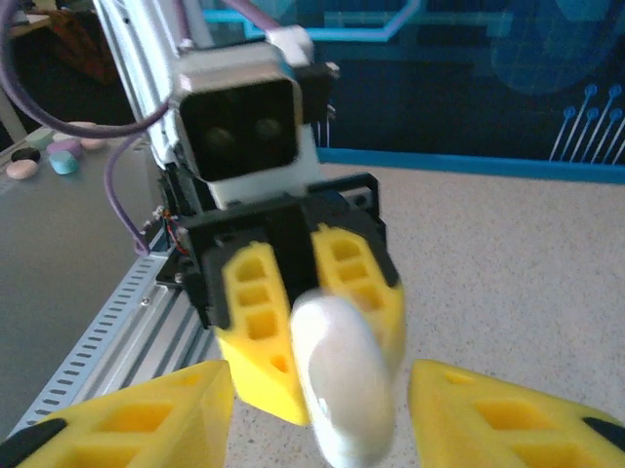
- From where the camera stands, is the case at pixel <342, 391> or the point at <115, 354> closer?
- The case at pixel <342, 391>
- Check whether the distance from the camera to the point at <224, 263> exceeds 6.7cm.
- Yes
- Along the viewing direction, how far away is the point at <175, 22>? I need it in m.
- 0.276m
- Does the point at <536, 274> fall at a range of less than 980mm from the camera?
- Yes
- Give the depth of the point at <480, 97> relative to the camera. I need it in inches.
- 26.7in
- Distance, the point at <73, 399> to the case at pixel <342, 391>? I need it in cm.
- 40.3cm
